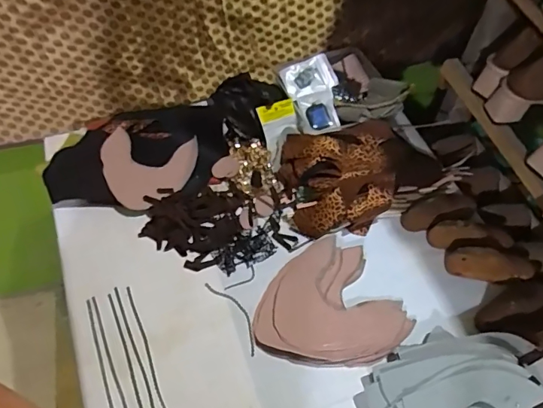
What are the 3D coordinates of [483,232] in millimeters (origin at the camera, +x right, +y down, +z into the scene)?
(346, 46, 744)

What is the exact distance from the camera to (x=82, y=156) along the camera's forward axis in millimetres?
812

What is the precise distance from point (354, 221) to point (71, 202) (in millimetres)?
475

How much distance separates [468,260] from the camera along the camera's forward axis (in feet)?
2.36

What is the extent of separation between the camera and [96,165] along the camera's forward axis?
0.80 metres

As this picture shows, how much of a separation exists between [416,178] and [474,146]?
237 millimetres

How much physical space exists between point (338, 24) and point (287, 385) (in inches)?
29.03

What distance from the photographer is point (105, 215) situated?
0.77 meters

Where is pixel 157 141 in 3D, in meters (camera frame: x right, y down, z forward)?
(-0.213, -0.118, 0.854)

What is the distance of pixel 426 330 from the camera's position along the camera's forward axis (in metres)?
0.68

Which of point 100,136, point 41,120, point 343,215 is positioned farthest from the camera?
point 41,120

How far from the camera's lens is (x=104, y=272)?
713mm

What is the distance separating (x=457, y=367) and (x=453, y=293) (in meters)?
0.16

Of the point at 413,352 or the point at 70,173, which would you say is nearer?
the point at 413,352

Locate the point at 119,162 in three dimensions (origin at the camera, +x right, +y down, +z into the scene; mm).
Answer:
(-269, -74, 804)

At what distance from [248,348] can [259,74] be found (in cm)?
62.5

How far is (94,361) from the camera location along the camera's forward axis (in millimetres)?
651

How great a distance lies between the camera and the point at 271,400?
0.62 metres

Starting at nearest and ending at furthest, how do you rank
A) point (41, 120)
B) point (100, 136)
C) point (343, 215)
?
point (343, 215) < point (100, 136) < point (41, 120)

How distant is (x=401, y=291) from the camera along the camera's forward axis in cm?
72.2

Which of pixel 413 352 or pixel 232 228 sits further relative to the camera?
pixel 232 228

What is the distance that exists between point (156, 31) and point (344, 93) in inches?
15.15

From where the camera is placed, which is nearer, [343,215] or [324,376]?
[324,376]
